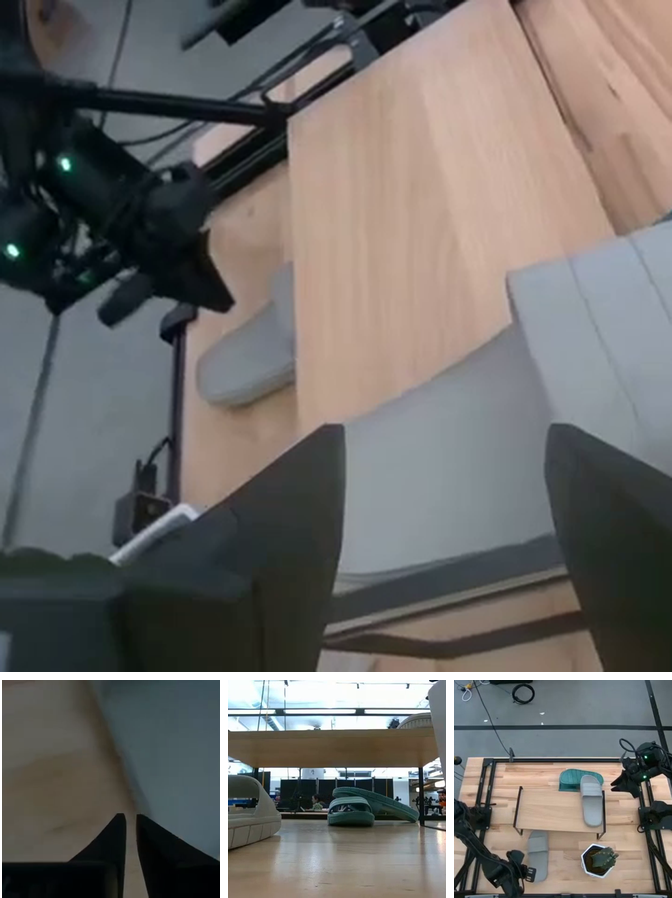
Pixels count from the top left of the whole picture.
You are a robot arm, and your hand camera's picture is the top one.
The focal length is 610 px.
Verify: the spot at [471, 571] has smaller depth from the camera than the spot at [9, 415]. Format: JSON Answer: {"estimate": true}
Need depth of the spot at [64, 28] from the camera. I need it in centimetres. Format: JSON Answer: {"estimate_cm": 549.3}
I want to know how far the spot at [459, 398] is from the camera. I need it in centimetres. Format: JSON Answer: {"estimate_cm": 25.9}
